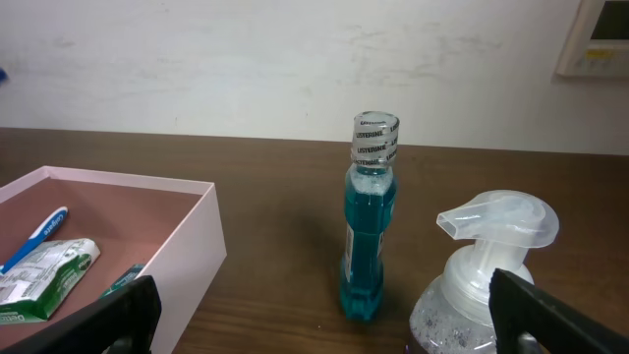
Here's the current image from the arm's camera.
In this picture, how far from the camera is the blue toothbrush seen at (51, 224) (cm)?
About 33.4 cm.
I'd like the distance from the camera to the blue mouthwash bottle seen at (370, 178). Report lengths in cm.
About 21.7 cm.
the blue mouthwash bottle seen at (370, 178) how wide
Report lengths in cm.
About 3.2 cm.
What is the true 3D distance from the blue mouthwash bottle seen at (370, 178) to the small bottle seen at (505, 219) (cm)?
About 9.2 cm.
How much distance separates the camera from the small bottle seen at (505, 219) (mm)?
About 138 mm.
